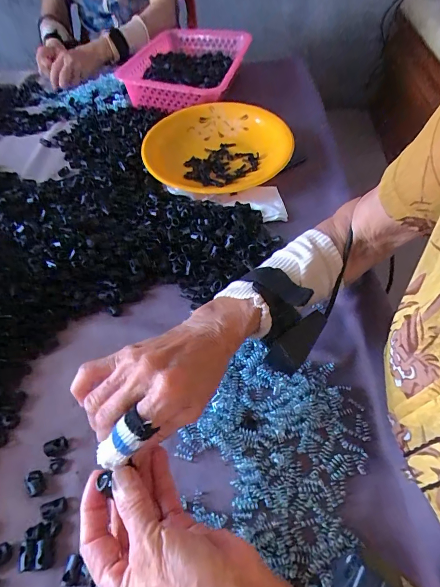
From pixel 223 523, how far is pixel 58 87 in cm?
92.5

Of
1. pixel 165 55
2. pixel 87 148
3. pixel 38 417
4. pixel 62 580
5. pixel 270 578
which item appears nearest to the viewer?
pixel 270 578

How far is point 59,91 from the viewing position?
824mm

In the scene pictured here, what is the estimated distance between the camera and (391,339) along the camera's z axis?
29.0cm

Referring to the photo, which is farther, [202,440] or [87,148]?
[87,148]

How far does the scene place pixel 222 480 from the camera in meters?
0.32

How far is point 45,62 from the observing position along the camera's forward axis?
823 millimetres

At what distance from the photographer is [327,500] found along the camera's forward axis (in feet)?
0.99

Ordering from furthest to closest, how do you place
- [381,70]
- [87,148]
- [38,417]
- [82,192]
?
[381,70]
[87,148]
[82,192]
[38,417]

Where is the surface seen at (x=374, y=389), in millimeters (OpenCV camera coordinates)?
(157, 97, 360)

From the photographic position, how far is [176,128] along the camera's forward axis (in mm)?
639

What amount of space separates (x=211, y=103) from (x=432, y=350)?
608 millimetres

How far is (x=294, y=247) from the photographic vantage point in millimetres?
358

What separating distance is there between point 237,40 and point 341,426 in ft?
2.90

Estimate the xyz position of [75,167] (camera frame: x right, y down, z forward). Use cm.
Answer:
(-25.5, -22.4, 63.1)

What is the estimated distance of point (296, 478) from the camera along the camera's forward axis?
312 millimetres

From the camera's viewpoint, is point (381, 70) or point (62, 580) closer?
point (62, 580)

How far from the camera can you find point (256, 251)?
1.521 ft

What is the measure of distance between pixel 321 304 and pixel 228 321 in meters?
0.11

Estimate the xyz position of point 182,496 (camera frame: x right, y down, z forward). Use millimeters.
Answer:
(-32, 176, 309)

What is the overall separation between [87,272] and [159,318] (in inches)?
4.16

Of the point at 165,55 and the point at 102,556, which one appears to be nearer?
the point at 102,556

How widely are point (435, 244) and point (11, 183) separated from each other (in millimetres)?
614
